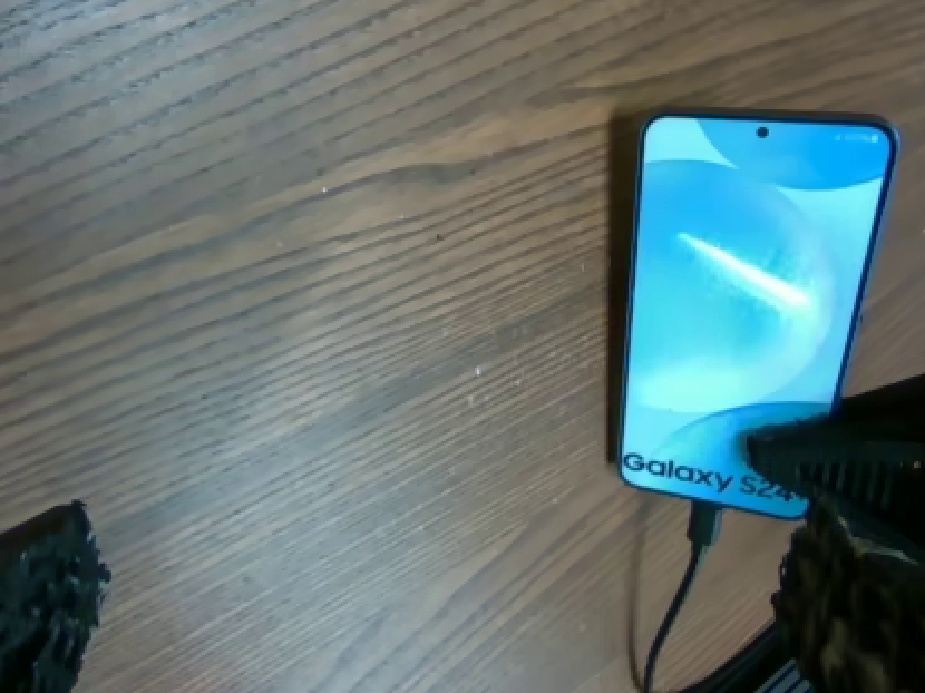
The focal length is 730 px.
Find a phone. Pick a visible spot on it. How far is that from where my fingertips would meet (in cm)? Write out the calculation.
Where the fingertips would meet: pixel (449, 549), depth ≈ 9.5 cm
Phone: pixel (763, 183), depth ≈ 23.0 cm
Forward = object depth - fingertip depth = 23.0 - 9.5 = 13.5 cm
Right of the fingertips ≈ 9.9 cm
Down from the fingertips ≈ -6.9 cm
Distance = √(forward² + right² + down²) = √(13.5² + 9.9² + (-6.9)²) = 18.1 cm
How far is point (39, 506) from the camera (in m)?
0.187
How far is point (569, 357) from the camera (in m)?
0.273
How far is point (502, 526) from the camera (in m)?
0.284
